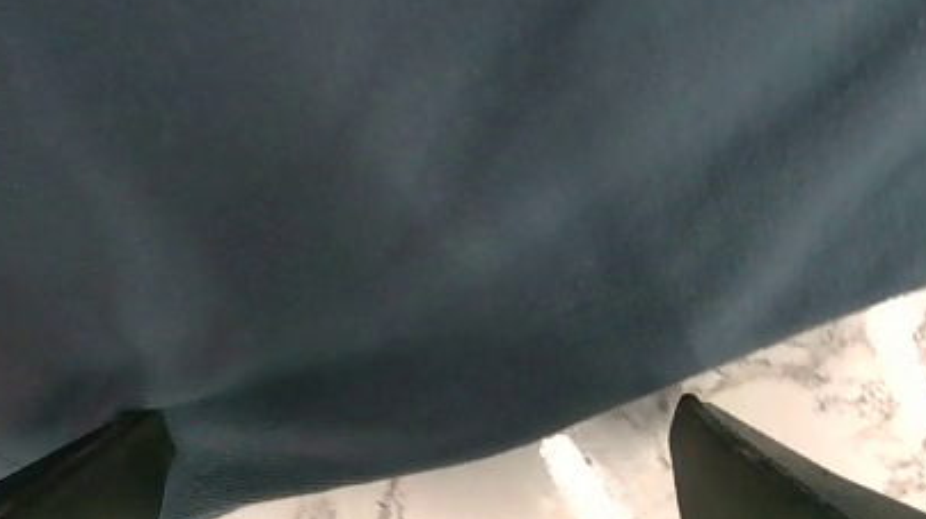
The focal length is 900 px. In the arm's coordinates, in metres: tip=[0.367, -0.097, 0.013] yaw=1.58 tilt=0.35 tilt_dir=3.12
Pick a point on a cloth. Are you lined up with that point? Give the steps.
Cloth: pixel (360, 117)
Going straight down, the gripper lands at: (412, 426)
Error right in the image ~ -0.008 m
Error up in the image ~ 0.053 m
Image right, in the arm's axes = (cos(yaw), sin(yaw)) = (cos(1.58), sin(1.58)) = (-0.009, 1.000)
Image up, in the arm's axes = (-sin(yaw), cos(yaw)) = (-1.000, -0.009)
Move = error right * image right + error up * image up = -0.008 * (-0.009, 1.000) + 0.053 * (-1.000, -0.009) = (-0.053, -0.008) m
Goal = tip + move = (0.367, -0.097) + (-0.053, -0.008) = (0.314, -0.105) m
Distance to move = sqrt((-0.053)**2 + (-0.008)**2) = 0.054 m
Lined up (within 0.02 m)? 0.054 >= 0.02, so no
